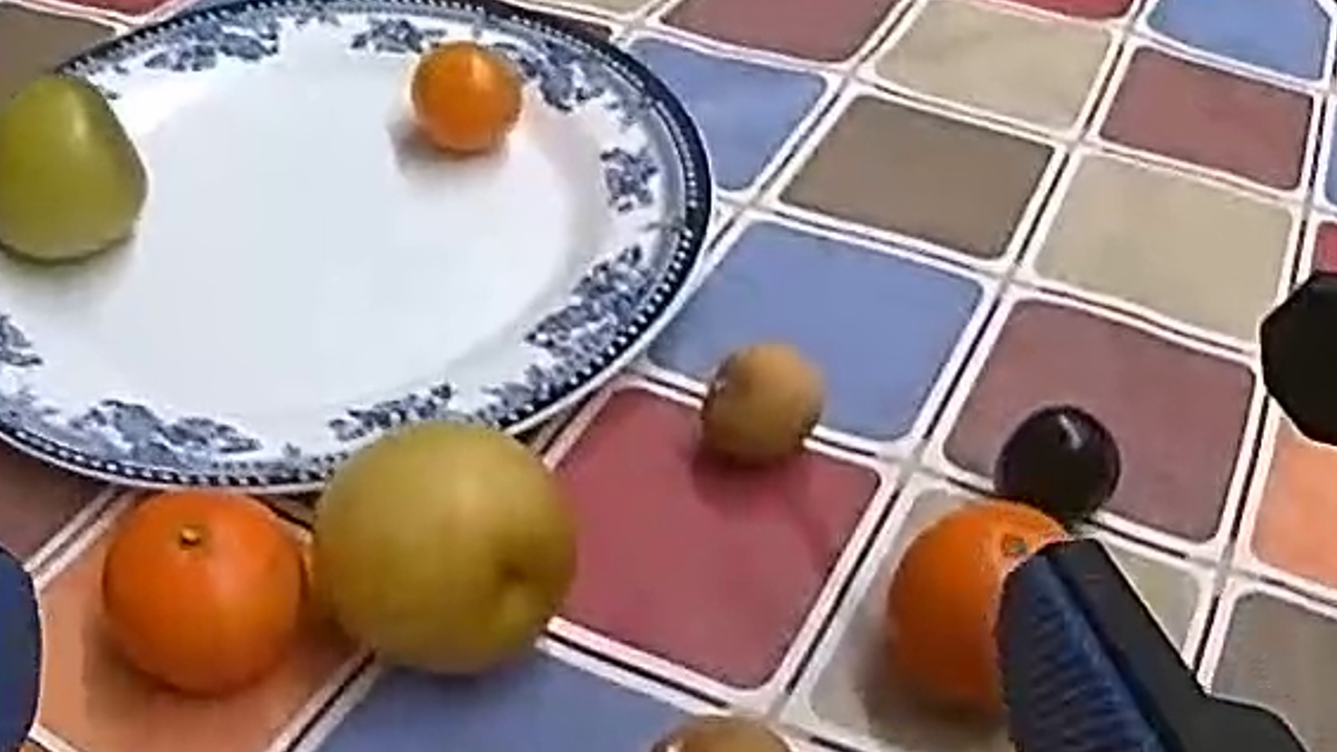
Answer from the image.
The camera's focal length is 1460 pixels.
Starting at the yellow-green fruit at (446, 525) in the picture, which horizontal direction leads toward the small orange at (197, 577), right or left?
left
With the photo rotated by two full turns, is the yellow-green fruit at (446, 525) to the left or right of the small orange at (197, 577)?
right
